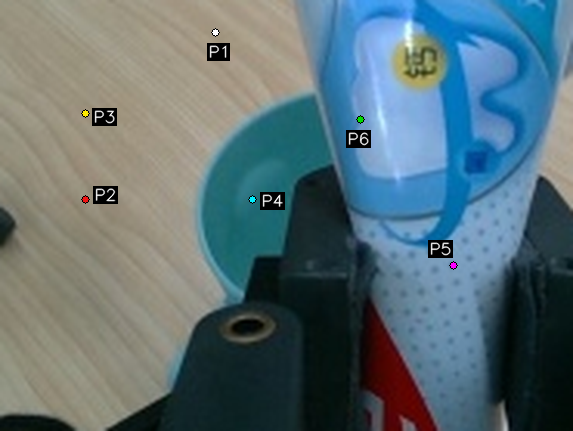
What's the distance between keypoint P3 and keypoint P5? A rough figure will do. 35 cm
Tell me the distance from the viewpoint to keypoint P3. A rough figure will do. 39 cm
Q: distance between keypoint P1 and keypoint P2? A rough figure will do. 13 cm
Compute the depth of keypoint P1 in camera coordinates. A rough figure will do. 42 cm
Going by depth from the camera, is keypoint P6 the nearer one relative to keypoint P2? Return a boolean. true
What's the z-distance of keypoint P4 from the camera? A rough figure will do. 24 cm
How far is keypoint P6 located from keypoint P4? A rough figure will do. 17 cm
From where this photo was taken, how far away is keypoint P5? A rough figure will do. 8 cm
